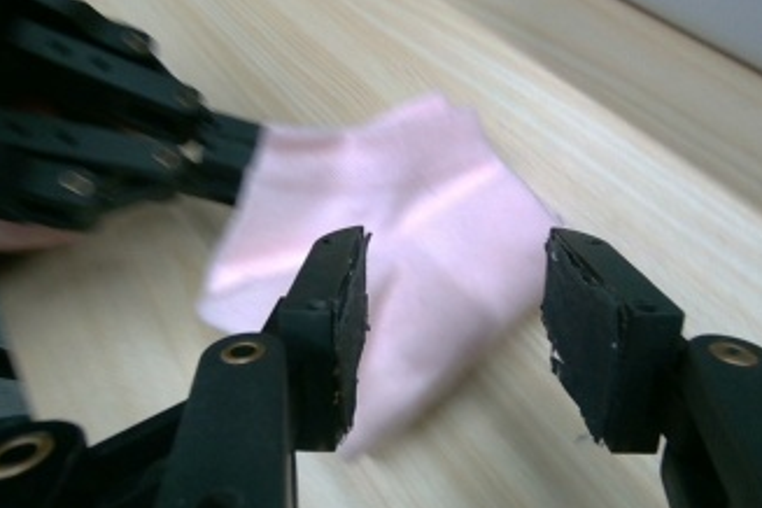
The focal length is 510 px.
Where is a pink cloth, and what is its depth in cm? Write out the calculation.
Location: (404, 175)
Endpoints: (264, 136), (472, 360)
Size in pixels = √((472 − 264)² + (360 − 136)²) = 306 px
True size ≈ 9.1 cm
Depth = focal length × true size ÷ size in pixels = 510 × 9.1 ÷ 306 = 15.2 cm
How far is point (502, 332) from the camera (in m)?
0.15
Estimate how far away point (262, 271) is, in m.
0.16
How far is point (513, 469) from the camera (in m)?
0.13
